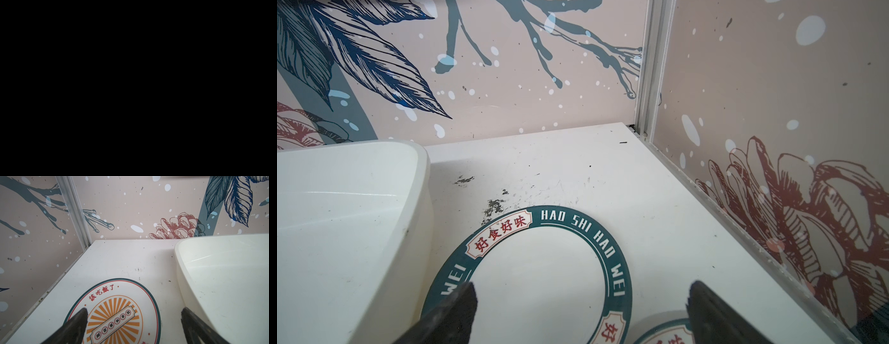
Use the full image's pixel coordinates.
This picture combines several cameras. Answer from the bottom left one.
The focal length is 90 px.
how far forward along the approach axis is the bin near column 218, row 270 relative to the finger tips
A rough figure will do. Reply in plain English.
Along the gripper's pointing direction, the bin near column 218, row 270 lies ahead of the fingertips by 17 centimeters.
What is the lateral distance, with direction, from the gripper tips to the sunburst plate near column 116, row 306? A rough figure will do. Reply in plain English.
Measured sideways from the fingers, the position of the sunburst plate near column 116, row 306 is 4 centimeters to the left.
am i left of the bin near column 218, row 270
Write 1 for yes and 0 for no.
1
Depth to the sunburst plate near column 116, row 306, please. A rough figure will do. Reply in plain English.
The photo places the sunburst plate near column 116, row 306 at a depth of 21 centimeters.
